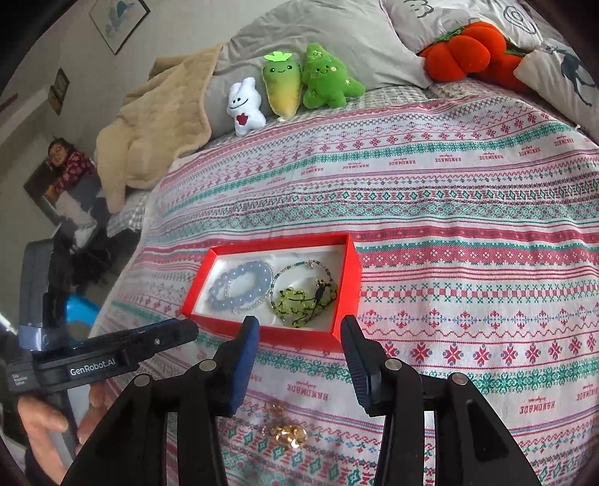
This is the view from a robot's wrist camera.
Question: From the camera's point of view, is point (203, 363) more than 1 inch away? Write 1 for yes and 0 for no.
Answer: 1

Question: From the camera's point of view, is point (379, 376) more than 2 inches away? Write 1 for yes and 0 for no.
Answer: 1

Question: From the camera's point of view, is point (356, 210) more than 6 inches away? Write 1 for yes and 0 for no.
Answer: 1

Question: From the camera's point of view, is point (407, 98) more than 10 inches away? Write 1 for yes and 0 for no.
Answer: 1

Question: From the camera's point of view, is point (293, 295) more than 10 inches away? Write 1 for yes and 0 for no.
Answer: 0

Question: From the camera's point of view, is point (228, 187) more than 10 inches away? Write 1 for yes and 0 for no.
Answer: 1

